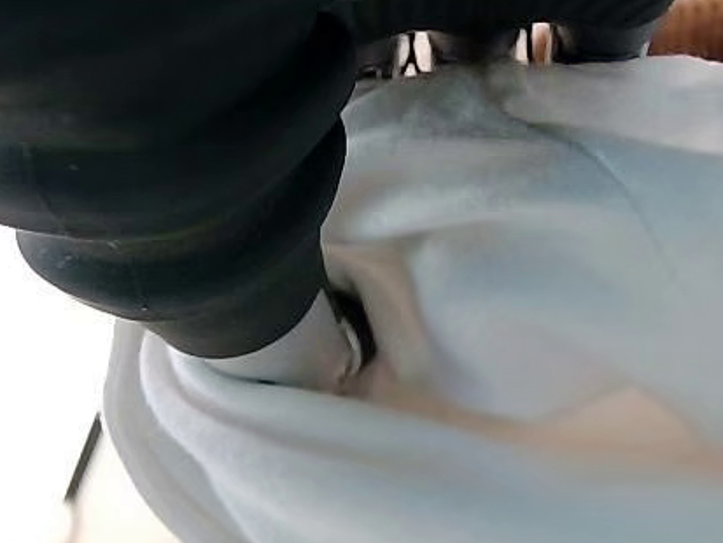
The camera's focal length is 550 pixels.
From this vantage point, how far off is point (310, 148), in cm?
7.0 cm

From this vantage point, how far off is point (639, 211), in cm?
8.6 cm

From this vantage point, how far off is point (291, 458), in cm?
7.8 cm

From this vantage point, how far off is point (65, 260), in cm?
7.1 cm

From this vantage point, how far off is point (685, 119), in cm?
9.7 cm

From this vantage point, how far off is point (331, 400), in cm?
8.1 cm

